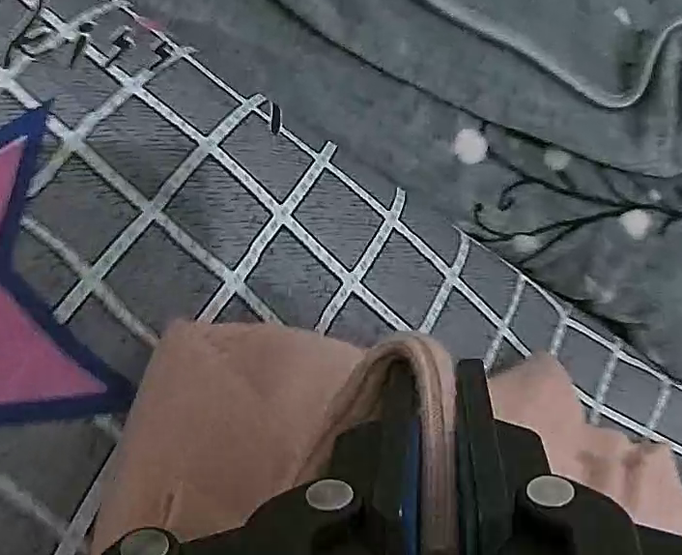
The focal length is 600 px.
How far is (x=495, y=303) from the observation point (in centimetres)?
30.3

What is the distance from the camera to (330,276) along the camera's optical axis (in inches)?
9.97

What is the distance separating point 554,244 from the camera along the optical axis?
1.079 ft

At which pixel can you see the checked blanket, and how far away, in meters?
(289,221), 0.249 meters

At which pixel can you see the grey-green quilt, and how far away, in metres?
(421, 8), 0.289 metres

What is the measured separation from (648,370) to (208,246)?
27.5 centimetres

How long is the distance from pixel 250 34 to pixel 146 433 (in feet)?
0.678

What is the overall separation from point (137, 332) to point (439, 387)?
0.126 m

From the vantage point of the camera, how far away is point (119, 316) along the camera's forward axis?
0.656 ft

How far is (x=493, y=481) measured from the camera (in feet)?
0.280

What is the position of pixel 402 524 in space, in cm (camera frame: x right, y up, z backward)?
(0.8, -3.4, -7.7)

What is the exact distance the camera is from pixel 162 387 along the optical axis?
0.170 m

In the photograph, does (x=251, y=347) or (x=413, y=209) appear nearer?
(x=251, y=347)

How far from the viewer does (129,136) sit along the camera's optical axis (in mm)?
225

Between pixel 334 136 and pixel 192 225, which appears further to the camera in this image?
pixel 334 136

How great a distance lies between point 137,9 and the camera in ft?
0.851

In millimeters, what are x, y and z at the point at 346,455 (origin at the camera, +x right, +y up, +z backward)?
(0, -29, -93)

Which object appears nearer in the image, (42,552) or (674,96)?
(42,552)

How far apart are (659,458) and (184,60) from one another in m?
0.332
